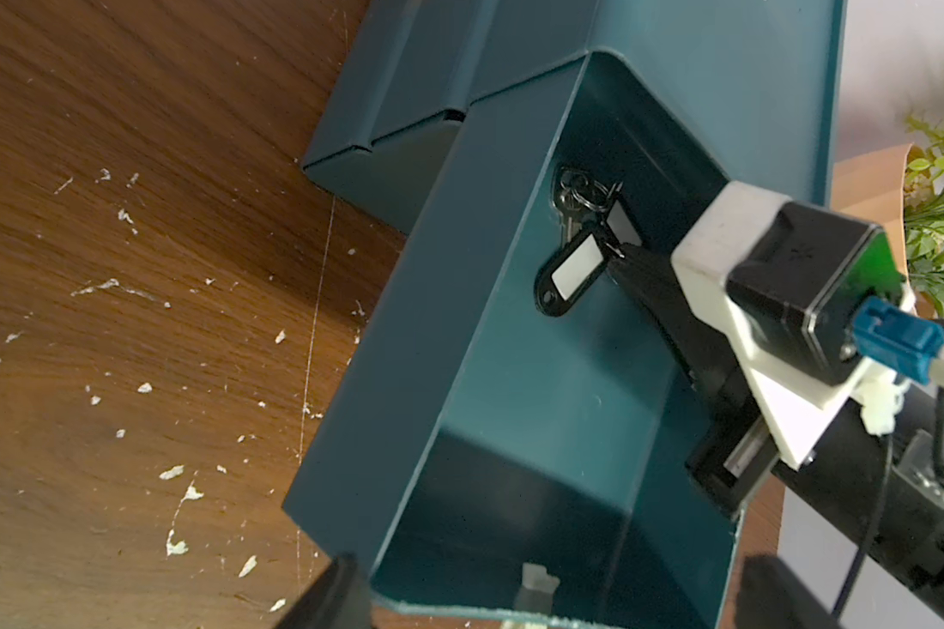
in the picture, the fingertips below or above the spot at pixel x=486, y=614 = above
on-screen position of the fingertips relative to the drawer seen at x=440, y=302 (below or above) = below
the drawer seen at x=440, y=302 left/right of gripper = left
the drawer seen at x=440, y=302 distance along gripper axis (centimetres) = 8.1
